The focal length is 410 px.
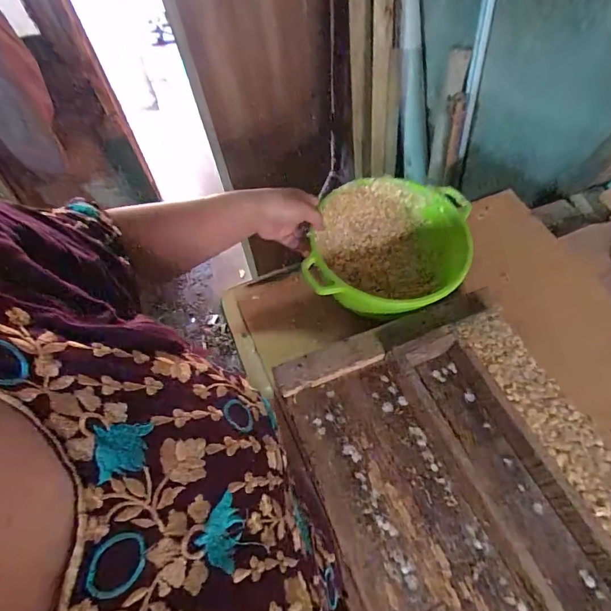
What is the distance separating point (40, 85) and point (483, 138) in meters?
1.16

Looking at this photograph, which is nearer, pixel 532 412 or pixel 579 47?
pixel 532 412

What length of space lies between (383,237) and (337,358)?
25.2 cm

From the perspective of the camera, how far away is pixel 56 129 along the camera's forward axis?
3.933 feet

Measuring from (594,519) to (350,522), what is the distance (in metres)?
0.23

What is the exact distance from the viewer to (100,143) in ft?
4.50

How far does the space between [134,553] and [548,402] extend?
0.43 metres

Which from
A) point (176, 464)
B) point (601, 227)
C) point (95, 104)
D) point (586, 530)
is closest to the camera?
point (176, 464)

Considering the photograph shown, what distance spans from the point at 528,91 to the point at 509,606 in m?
1.01

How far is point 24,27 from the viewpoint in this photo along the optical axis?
1089 millimetres

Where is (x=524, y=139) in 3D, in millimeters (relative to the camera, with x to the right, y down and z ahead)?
(547, -415, 1033)

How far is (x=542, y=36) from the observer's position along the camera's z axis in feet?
2.77

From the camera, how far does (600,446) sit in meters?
0.42

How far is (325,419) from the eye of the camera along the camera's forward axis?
462mm

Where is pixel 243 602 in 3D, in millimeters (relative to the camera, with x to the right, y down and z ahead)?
(-29, 138, 191)

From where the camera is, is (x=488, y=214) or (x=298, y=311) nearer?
(x=298, y=311)

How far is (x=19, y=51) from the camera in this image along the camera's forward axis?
1027mm

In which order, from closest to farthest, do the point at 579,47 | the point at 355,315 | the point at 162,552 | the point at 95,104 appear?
1. the point at 162,552
2. the point at 355,315
3. the point at 579,47
4. the point at 95,104

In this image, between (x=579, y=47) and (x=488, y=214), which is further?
(x=579, y=47)

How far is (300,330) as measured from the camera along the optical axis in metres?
0.58

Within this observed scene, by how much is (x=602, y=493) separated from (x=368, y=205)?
1.467 ft

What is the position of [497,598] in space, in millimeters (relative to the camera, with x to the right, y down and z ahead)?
(178, 273, 385)

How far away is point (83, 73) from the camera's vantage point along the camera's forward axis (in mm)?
1211
